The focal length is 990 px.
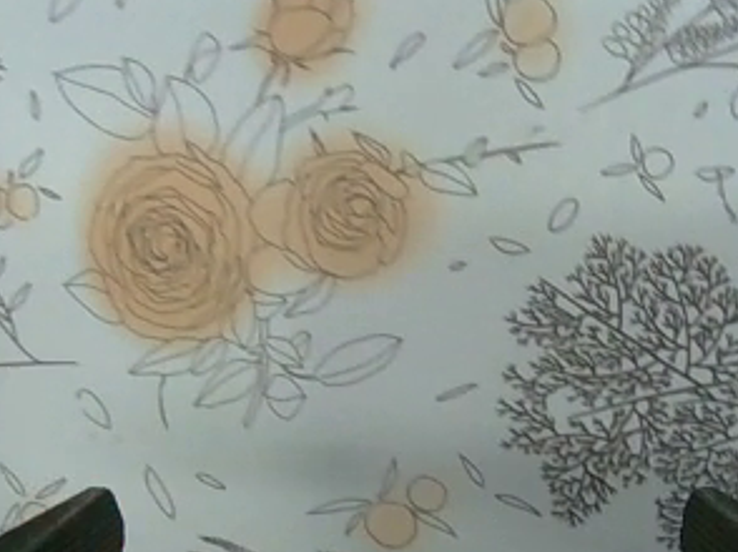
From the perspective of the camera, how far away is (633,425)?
193 millimetres

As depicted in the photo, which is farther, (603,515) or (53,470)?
(53,470)

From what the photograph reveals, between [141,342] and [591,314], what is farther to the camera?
[141,342]

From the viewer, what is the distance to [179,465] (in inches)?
8.81

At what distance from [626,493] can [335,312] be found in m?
0.071

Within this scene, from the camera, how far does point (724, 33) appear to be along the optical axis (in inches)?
7.21

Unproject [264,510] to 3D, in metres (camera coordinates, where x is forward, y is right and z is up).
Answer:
(0.219, -0.023, -0.053)

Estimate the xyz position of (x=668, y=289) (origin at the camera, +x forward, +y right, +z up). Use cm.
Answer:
(18.9, 5.8, -0.3)

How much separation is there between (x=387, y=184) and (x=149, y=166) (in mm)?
54

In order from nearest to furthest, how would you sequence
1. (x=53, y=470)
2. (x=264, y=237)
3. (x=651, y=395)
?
(x=651, y=395)
(x=264, y=237)
(x=53, y=470)

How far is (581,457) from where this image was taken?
19.7 cm

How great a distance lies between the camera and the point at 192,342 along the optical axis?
0.220 meters

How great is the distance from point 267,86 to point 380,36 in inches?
1.02

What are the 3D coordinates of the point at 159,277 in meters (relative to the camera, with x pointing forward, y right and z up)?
(0.221, -0.046, -0.001)

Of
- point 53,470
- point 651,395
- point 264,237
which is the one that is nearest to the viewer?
point 651,395

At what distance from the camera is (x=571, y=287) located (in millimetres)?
195

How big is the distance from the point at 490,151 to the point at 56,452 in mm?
124

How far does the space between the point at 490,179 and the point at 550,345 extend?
0.115 ft

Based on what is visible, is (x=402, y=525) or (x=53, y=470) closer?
(x=402, y=525)

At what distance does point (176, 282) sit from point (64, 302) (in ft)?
0.096

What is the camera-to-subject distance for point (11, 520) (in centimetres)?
23.9

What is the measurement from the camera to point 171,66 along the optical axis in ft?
0.710

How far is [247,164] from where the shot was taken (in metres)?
0.213
